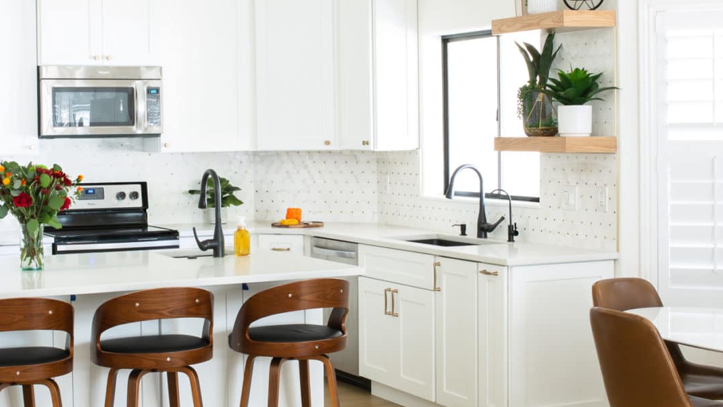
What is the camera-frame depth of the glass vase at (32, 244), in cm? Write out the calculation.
Opposite edges: (32, 219), (32, 270)
Real size parallel to the image plane ≈ 22.3 cm
Size in pixels = 270 - 219 = 51 px
Focal length ≈ 1130 px
Depth = focal length · real size / size in pixels = 1130 · 22.3 / 51 = 494.1 cm
